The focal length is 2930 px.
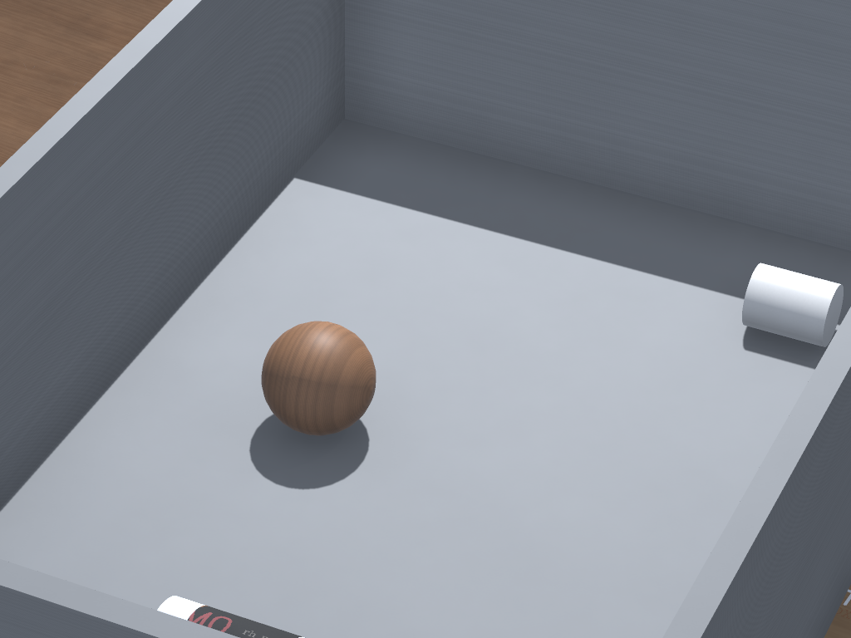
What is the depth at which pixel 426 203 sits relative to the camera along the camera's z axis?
1624 millimetres

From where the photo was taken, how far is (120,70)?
1416 millimetres

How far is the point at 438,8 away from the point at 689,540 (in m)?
0.37

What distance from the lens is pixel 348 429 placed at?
1.46 meters

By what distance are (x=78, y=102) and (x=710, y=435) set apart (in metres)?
0.35

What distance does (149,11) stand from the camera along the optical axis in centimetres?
345.6

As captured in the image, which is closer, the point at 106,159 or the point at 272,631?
the point at 272,631

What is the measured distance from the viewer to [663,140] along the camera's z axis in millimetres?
1607

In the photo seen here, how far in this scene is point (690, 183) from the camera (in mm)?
1615

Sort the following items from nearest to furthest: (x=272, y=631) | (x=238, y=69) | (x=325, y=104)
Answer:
(x=272, y=631) → (x=238, y=69) → (x=325, y=104)

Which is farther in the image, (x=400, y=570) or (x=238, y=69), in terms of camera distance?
(x=238, y=69)

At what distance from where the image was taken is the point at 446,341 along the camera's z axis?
4.998 feet

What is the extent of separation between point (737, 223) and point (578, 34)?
13.7cm

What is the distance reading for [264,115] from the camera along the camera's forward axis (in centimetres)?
158.3

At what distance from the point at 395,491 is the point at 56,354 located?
17.7cm

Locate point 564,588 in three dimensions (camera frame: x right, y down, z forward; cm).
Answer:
(6.5, 12.6, 137.1)

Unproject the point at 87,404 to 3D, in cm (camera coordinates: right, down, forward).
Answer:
(-16.9, 4.3, 147.1)
